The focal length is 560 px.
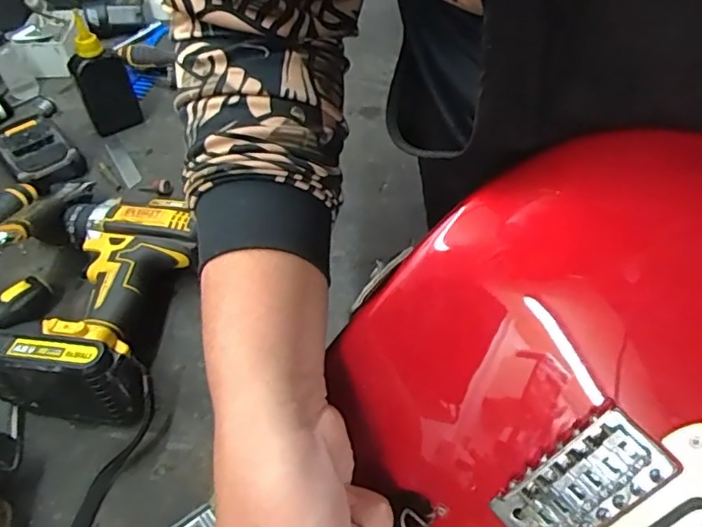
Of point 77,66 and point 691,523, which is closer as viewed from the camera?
point 691,523

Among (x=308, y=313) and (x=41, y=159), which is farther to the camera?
(x=41, y=159)

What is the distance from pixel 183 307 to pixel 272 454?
296mm

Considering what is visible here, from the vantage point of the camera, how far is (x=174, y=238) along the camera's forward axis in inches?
20.10

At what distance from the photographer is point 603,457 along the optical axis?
0.26m

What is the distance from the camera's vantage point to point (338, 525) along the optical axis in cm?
24.6

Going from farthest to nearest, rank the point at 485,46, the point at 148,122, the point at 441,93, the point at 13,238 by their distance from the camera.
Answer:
1. the point at 148,122
2. the point at 13,238
3. the point at 441,93
4. the point at 485,46

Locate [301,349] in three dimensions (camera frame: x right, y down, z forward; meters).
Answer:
(-0.025, 0.043, 0.277)

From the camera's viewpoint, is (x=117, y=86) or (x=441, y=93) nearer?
(x=441, y=93)

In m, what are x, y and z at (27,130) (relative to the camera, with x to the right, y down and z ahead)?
(-0.372, -0.152, 0.643)

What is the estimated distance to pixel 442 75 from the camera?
0.34 metres

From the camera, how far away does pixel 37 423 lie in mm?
445

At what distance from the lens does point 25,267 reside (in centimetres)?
57.1

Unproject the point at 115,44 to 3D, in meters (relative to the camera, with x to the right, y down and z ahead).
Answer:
(-0.354, -0.328, 0.838)

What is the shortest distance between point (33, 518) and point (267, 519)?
26.4 cm

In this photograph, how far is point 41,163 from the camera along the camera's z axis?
0.63 m

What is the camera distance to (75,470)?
42.3 centimetres

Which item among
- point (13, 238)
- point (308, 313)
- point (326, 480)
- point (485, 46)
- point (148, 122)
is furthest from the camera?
point (148, 122)

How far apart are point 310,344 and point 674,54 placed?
0.21 metres

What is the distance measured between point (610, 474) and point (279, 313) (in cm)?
17.1

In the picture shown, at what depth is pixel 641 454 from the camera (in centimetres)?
25.4

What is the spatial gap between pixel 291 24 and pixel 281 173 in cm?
8.1

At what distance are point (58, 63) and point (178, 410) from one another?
59.3 cm
